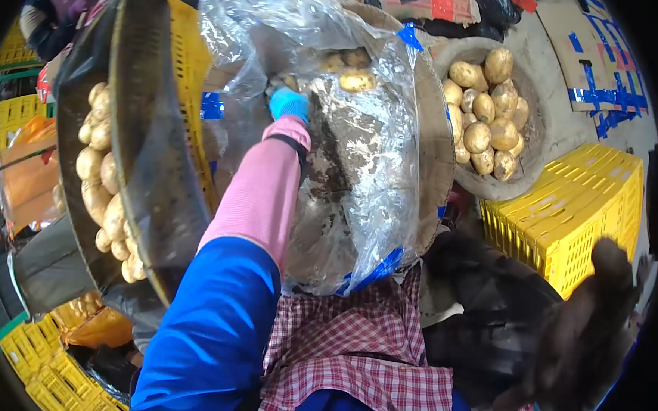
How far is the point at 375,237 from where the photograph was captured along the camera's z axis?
37.2cm

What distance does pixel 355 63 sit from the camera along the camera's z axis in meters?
0.433

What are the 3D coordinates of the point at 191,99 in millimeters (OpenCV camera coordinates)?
(-243, -191, 327)

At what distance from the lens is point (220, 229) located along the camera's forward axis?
0.219 meters

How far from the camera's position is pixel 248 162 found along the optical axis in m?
0.299

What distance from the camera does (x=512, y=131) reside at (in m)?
0.365

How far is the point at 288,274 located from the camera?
38.1 cm

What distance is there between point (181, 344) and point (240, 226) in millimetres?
131

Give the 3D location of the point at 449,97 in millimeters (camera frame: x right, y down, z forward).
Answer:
(267, -232, 414)

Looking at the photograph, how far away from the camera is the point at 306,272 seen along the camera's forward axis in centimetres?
38.6

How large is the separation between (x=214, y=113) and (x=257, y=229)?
0.241m

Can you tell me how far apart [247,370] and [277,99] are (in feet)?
1.572

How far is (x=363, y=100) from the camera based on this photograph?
488 millimetres

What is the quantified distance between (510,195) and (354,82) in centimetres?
44.3

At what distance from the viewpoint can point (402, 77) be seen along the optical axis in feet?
0.993

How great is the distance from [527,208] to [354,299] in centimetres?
44.4

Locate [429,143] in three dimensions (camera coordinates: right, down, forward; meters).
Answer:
(0.176, -0.107, 0.364)

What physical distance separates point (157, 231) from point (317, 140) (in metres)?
0.426
